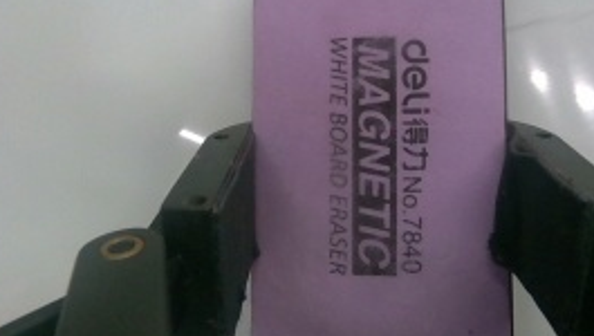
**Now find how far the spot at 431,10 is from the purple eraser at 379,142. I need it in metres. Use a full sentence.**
The real-world distance between the purple eraser at 379,142 and the spot at 431,10 is approximately 0.027 metres.

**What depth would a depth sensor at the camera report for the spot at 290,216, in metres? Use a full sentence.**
Measured from the camera, the spot at 290,216 is 0.098 metres away.

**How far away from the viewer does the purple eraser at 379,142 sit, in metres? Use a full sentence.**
The z-distance from the camera to the purple eraser at 379,142 is 0.092 metres.

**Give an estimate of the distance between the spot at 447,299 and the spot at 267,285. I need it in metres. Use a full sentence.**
Between the spot at 447,299 and the spot at 267,285, the distance is 0.035 metres.

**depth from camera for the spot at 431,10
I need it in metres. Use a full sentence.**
Relative to the camera, the spot at 431,10 sits at a depth of 0.087 metres.

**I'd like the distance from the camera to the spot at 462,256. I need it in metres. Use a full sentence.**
The distance between the camera and the spot at 462,256 comes out to 0.092 metres.

